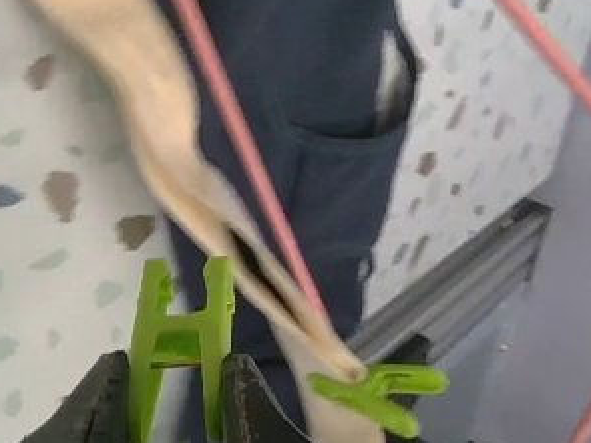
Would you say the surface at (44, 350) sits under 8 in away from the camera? no
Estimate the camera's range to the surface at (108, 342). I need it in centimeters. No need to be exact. It's 29 cm away.
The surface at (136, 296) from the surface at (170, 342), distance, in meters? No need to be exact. 0.14 m or so.
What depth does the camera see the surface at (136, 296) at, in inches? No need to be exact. Depth: 11 in.
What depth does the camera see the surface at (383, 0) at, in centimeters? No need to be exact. I'd estimate 32 cm.
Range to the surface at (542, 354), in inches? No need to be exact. Maybe 29 in.
